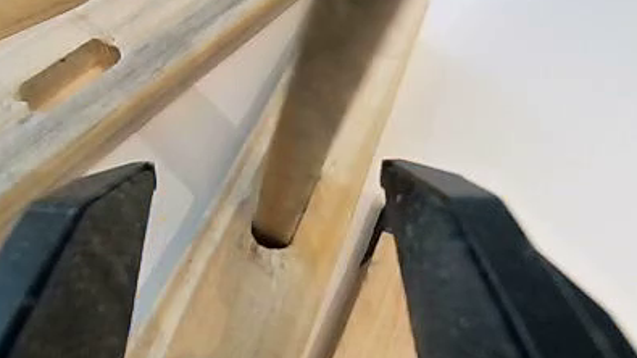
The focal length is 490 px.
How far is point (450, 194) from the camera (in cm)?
7.6
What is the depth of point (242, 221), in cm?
12.6
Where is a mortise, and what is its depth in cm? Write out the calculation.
Location: (86, 62)
Opposite edges: (25, 102), (113, 46)
Size in the image = √((113 − 25)² + (102 − 46)²) = 104 px
True size ≈ 3.0 cm
Depth = focal length × true size / size in the image = 490 × 3.0 / 104 = 14.1 cm
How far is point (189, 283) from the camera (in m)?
0.115
